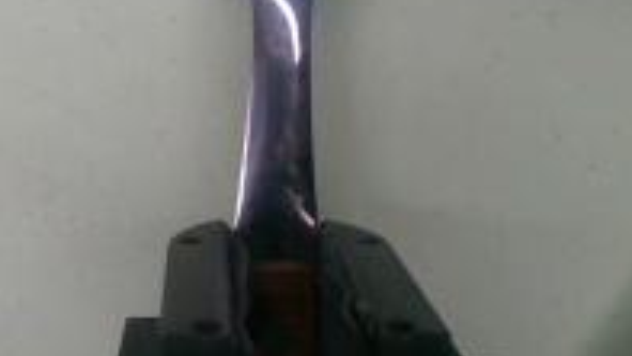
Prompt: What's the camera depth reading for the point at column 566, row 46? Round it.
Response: That's 11 cm.

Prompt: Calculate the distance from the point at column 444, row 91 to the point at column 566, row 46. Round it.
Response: I'd say 2 cm.

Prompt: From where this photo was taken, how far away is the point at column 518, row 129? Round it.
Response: Approximately 12 cm.

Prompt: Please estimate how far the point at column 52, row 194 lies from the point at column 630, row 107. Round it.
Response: Around 9 cm, point to point.

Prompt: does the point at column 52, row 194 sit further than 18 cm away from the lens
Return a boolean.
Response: false

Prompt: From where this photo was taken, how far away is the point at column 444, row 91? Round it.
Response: About 12 cm.

